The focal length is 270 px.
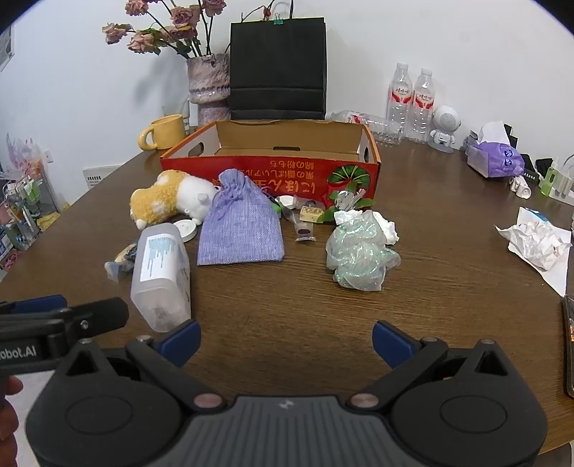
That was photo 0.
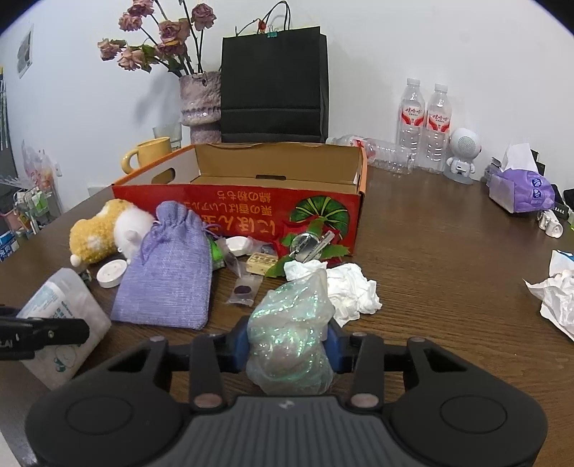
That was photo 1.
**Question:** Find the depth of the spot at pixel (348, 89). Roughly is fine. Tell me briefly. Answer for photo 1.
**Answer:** The spot at pixel (348, 89) sits about 56 centimeters away.

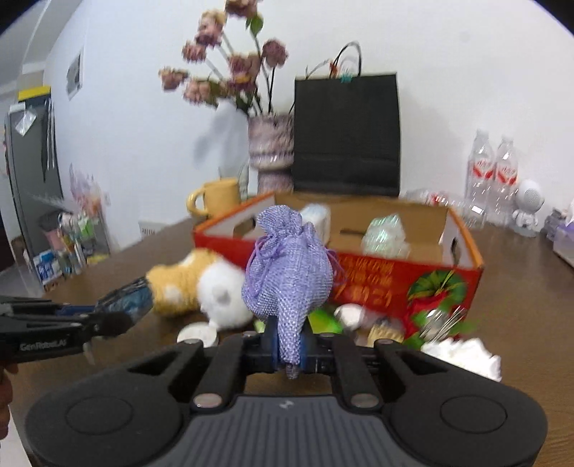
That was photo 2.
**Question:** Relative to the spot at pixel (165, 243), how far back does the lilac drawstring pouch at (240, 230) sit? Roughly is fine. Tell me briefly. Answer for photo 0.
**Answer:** The lilac drawstring pouch at (240, 230) is farther by 8 centimeters.

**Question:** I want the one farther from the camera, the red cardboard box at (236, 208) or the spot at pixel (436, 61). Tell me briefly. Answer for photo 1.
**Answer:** It's the spot at pixel (436, 61).

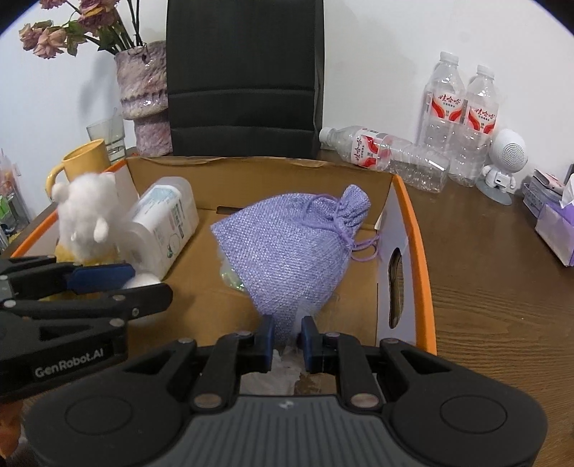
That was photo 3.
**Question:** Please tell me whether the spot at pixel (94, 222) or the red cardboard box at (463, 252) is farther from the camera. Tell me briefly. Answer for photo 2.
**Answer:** That's the spot at pixel (94, 222).

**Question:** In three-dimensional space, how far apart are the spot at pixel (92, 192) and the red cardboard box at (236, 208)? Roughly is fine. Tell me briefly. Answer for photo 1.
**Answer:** roughly 133 centimeters

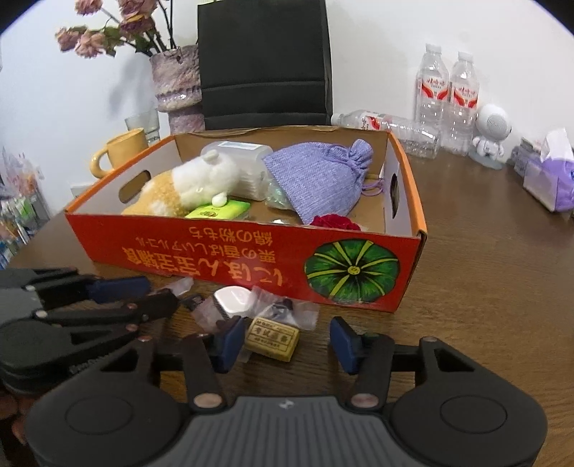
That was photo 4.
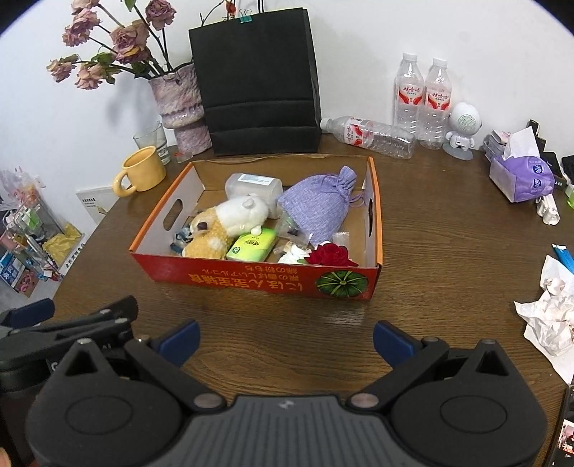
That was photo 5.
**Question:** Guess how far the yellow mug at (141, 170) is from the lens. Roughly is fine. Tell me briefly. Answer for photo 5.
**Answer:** The depth is 53 centimeters.

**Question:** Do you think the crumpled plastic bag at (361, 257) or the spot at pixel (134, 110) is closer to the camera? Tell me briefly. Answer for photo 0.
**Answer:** Looks like the crumpled plastic bag at (361, 257).

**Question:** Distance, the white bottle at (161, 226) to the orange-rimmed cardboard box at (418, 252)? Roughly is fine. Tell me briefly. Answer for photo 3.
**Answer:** Roughly 20 centimeters in a straight line.

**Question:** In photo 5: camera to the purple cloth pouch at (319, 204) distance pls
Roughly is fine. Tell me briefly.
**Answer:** The depth is 37 centimeters.

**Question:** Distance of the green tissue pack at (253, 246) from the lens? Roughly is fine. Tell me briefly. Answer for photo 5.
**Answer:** It's roughly 36 centimeters from the lens.

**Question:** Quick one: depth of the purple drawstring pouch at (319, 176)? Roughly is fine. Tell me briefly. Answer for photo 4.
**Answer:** I'd estimate 25 centimeters.

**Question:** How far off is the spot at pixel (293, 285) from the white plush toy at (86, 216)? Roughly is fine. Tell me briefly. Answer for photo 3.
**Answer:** roughly 15 centimeters

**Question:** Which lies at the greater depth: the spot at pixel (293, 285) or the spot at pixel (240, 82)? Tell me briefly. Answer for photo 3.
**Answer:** The more distant is the spot at pixel (240, 82).

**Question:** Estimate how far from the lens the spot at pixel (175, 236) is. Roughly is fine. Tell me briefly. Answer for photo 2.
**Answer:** Depth: 52 centimeters.

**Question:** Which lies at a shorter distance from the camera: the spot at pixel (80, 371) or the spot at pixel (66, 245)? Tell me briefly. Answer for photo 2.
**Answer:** The spot at pixel (80, 371) is in front.

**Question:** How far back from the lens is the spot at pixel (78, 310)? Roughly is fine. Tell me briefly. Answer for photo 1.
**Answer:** It's 15 centimeters away.

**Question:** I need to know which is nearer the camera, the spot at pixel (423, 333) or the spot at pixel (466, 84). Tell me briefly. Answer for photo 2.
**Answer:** The spot at pixel (423, 333) is in front.

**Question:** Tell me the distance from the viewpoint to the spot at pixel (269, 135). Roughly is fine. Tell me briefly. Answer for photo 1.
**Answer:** Somewhere near 58 centimeters.

